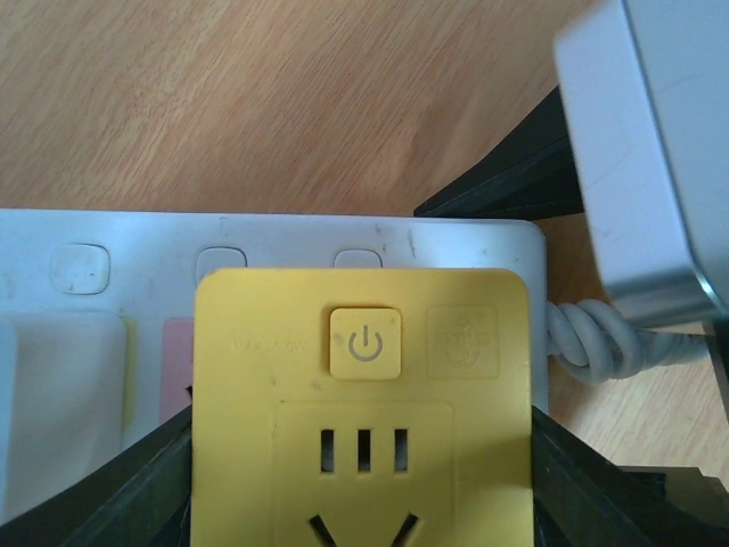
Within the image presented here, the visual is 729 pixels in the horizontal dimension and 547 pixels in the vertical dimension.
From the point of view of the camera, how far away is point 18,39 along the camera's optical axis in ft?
0.549

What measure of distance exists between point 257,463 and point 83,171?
0.468 feet

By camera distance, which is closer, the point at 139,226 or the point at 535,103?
the point at 139,226

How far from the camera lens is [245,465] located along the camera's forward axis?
0.077 m

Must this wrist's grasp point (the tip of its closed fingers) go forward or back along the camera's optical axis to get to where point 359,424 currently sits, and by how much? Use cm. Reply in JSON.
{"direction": "back", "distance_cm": 1.7}

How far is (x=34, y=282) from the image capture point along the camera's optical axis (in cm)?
12.8

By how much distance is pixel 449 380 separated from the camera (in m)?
0.080

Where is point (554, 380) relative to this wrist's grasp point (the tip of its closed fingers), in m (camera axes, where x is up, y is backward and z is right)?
(-0.009, -0.077, 0.074)

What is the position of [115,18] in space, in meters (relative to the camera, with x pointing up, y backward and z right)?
(0.097, -0.170, -0.094)

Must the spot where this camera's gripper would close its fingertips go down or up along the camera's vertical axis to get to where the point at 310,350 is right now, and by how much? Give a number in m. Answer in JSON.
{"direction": "up", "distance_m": 0.019}

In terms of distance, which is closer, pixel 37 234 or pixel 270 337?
pixel 270 337

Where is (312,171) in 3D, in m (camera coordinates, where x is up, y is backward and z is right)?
(0.038, -0.171, -0.018)

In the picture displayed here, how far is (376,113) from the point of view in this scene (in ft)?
0.571

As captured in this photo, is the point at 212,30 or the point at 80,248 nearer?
the point at 80,248

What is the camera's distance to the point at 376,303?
82 millimetres

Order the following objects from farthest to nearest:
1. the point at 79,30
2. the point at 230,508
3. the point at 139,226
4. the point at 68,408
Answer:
1. the point at 79,30
2. the point at 139,226
3. the point at 68,408
4. the point at 230,508

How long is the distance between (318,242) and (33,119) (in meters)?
0.123

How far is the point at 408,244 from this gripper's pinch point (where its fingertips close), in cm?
6.2

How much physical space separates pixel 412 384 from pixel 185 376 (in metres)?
0.077

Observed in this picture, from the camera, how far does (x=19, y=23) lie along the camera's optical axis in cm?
16.8

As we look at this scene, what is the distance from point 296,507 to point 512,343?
48 mm

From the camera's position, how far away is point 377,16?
17.6cm

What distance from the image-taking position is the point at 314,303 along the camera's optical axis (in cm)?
8.1

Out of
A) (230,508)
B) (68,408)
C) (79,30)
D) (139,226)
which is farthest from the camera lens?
(79,30)

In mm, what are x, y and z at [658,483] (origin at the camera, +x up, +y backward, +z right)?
(-59, -122, 82)

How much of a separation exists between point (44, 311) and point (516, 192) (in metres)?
0.141

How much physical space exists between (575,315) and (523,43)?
0.113 metres
